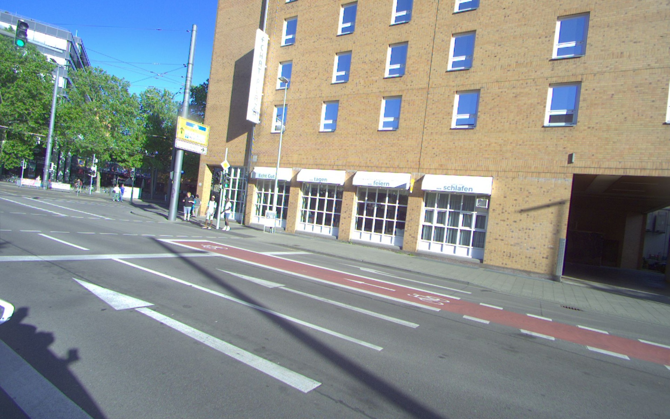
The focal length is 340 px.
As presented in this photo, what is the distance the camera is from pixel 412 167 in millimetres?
17529

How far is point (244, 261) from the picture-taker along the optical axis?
9.99m

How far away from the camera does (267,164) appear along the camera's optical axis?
74.3ft

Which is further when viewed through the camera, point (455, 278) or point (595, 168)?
point (595, 168)

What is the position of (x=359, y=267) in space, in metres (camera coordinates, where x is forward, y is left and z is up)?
(12.14, -0.82, -1.64)

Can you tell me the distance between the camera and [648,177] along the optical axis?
12973mm

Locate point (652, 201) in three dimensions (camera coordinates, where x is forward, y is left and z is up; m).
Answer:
(19.55, -17.95, 0.93)

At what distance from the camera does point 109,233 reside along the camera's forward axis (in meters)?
12.0

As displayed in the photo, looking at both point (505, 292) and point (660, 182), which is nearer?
point (505, 292)

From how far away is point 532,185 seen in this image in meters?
14.7

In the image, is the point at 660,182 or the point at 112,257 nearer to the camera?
the point at 112,257

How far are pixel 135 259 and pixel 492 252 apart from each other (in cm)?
1380

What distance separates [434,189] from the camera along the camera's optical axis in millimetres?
16518

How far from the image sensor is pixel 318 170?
20.4 m

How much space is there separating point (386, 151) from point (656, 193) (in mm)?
13205

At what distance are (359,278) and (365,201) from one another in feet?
41.3

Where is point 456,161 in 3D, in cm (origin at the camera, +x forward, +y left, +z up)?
(1643, -572, 261)

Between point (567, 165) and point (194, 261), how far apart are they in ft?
47.6

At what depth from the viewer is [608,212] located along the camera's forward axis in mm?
26374

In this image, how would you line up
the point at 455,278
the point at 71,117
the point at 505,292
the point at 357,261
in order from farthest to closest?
the point at 71,117, the point at 357,261, the point at 455,278, the point at 505,292

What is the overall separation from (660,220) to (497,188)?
2395cm

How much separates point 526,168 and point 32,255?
16652 mm

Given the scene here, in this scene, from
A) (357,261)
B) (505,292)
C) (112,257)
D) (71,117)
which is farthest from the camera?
(71,117)
